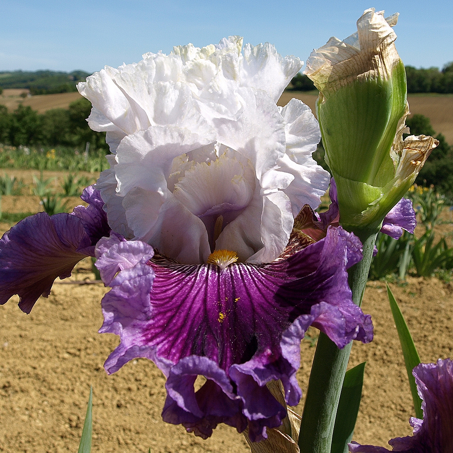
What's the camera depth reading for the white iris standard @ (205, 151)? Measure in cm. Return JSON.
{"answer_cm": 23.5}
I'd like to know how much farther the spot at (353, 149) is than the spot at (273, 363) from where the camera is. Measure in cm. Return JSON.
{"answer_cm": 2.9}
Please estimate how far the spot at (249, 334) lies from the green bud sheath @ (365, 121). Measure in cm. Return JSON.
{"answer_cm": 8.0}
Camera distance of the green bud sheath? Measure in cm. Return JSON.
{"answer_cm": 21.3}
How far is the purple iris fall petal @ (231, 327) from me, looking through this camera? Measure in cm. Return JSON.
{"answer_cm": 20.0}
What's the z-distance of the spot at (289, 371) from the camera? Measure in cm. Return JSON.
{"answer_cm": 18.8}
